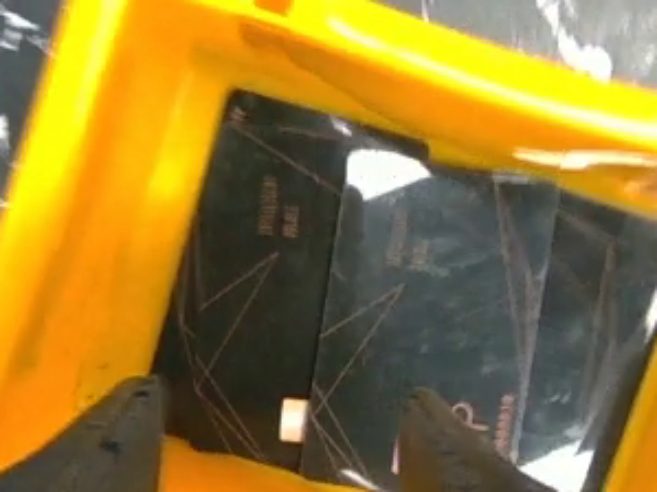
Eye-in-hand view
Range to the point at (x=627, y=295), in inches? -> 9.7 inches
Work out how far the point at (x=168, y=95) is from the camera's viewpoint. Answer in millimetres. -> 231 millimetres
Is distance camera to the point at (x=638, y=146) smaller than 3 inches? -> no
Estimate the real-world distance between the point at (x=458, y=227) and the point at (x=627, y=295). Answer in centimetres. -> 4.7 centimetres
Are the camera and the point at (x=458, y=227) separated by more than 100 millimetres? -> yes
